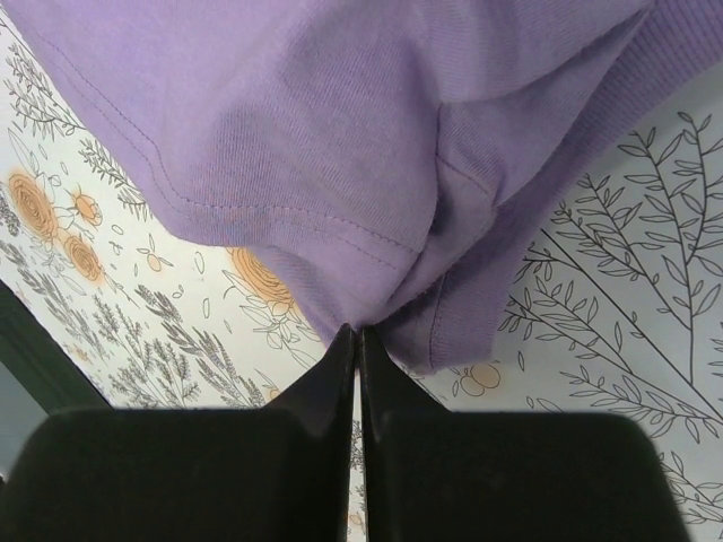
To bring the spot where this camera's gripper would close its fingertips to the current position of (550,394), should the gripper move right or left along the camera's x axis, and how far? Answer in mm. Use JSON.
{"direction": "right", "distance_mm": 61}

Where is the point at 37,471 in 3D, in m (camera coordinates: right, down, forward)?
(-0.023, 0.014, 0.031)

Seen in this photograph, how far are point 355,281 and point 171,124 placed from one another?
0.073 m

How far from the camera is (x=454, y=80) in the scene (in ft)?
0.305

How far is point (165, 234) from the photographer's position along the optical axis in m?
0.198

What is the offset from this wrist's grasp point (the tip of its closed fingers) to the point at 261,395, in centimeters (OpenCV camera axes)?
(-4.8, 4.0, 6.9)

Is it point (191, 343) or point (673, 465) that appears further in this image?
point (191, 343)

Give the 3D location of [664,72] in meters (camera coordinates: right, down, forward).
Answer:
(0.061, -0.041, 0.088)

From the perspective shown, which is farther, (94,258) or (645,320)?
(94,258)

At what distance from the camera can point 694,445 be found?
4.84 inches

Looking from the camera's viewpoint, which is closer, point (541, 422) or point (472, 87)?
point (541, 422)

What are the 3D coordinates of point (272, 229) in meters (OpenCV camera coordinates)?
(-0.025, -0.013, 0.124)

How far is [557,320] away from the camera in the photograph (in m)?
0.126

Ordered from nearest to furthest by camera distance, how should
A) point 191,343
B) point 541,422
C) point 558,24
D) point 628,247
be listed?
point 541,422 → point 558,24 → point 628,247 → point 191,343

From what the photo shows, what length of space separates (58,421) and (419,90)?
88 millimetres

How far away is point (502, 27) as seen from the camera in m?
0.086

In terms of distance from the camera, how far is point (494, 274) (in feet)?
0.410

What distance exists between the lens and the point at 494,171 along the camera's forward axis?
101 millimetres

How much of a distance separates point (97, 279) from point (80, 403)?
0.166 metres

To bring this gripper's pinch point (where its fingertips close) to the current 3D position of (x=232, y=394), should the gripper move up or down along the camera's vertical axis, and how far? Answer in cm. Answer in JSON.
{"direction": "down", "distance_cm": 4.3}

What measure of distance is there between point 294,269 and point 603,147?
3.65 inches

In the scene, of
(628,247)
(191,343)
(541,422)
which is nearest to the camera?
(541,422)

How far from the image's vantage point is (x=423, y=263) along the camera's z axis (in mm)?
119

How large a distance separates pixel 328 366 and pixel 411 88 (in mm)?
65

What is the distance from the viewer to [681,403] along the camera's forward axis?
0.120 meters

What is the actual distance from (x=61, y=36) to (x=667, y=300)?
0.674 feet

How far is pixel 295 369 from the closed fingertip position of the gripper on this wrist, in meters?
0.059
